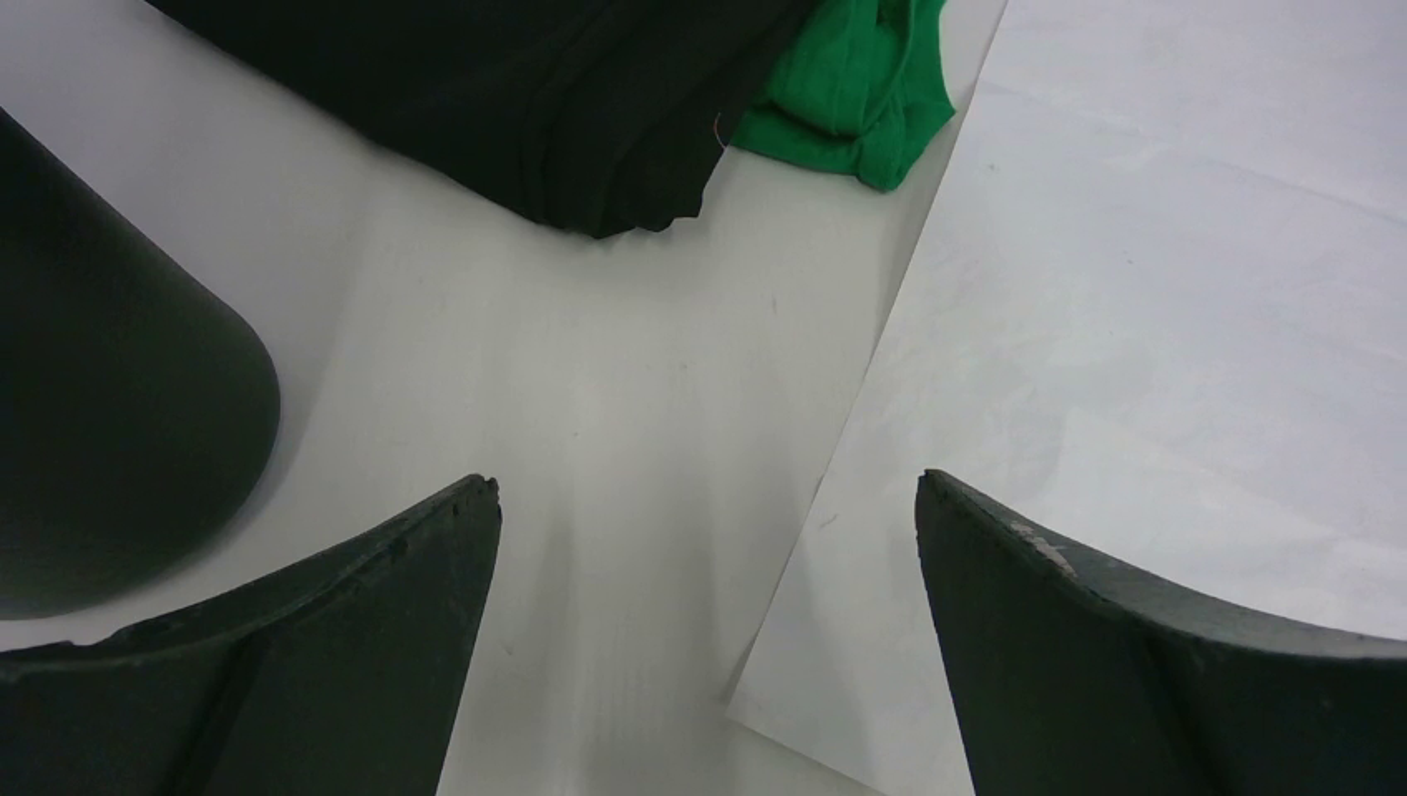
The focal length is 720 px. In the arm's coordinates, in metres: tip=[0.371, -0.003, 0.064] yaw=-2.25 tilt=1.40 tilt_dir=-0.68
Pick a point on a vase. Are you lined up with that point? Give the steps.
Vase: at (116, 446)
Where the gripper would land if lowered straight down: (705, 563)
Gap right in the image: about -0.126 m
Gap up in the image: about 0.010 m
Image right, in the arm's axes = (cos(yaw), sin(yaw)) = (cos(-2.25), sin(-2.25)) = (-0.628, -0.778)
Image up, in the arm's axes = (-sin(yaw), cos(yaw)) = (0.778, -0.628)
Move = gap right * image right + gap up * image up = -0.126 * (-0.628, -0.778) + 0.010 * (0.778, -0.628) = (0.087, 0.092) m
Goal = tip + move = (0.371, -0.003) + (0.087, 0.092) = (0.458, 0.089) m
Distance to move = sqrt(0.087^2 + 0.092^2) = 0.127 m
Lined up (within 0.02 m)? 0.127 >= 0.02, so no
